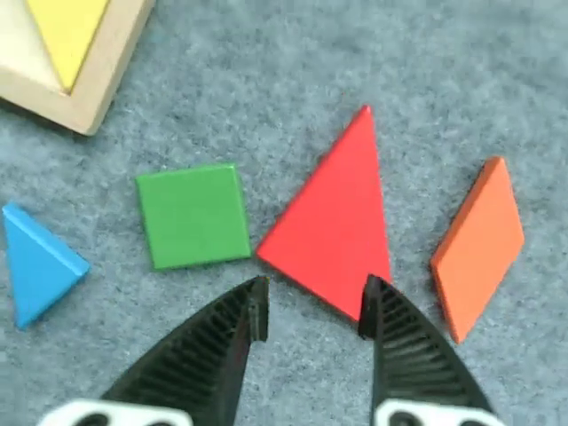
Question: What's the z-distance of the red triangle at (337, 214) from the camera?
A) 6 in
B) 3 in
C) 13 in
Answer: A

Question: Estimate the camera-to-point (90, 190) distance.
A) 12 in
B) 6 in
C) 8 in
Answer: B

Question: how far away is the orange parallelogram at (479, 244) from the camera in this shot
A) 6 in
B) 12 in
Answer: A

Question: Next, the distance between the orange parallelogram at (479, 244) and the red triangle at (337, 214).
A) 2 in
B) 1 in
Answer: A

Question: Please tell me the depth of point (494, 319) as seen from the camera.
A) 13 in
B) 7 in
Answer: B

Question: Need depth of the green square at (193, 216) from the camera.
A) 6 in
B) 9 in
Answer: A

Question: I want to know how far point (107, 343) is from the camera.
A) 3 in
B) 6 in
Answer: B

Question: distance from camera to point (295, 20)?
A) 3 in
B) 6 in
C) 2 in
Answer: B

